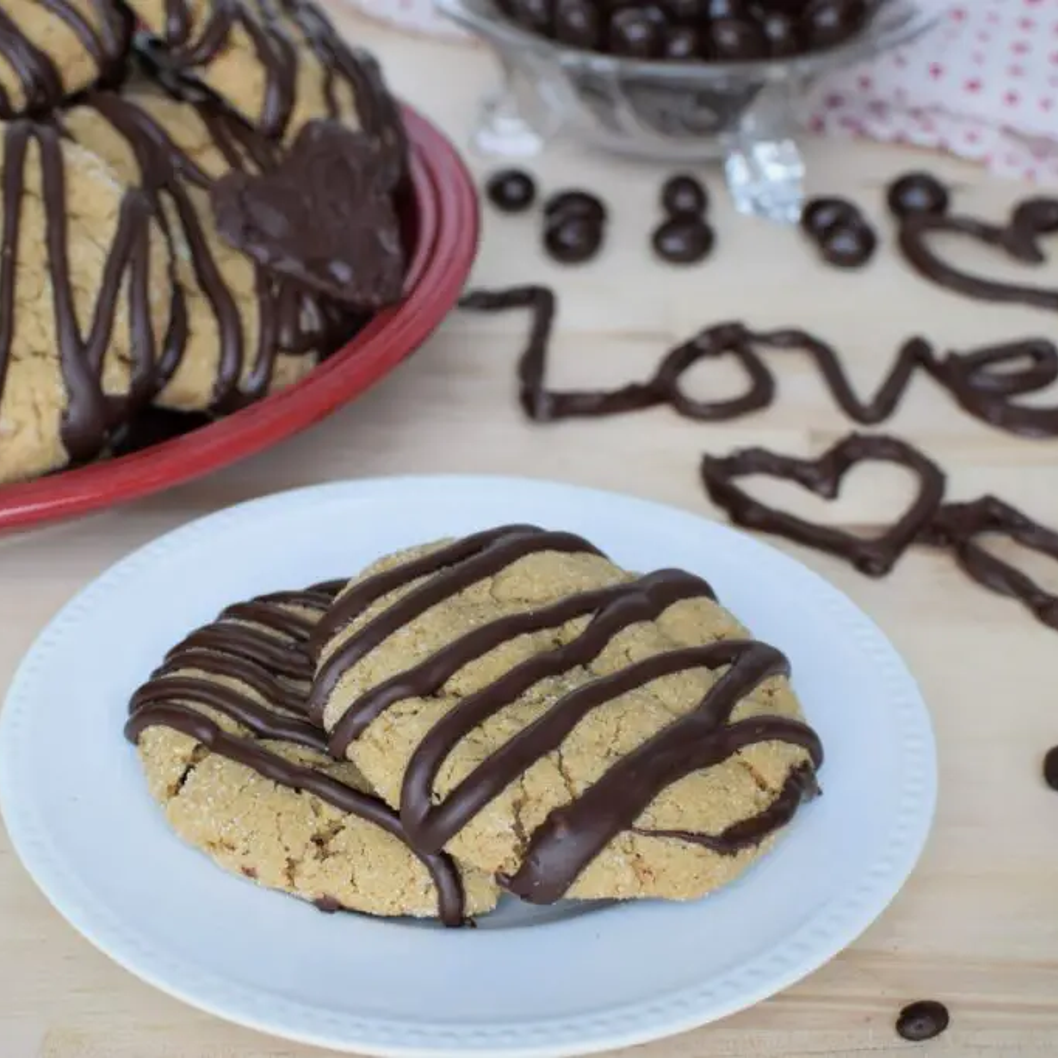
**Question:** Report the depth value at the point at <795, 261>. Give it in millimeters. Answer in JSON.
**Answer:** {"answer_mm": 636}

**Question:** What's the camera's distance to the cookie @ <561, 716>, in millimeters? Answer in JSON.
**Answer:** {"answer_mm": 388}

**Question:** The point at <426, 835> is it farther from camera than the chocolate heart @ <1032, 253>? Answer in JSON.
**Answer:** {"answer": false}

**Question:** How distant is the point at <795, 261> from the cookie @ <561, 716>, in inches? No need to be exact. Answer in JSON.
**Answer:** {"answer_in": 11}

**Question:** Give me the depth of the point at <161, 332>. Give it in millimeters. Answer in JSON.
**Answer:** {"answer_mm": 485}

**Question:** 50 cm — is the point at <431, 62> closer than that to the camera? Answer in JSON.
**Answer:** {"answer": false}

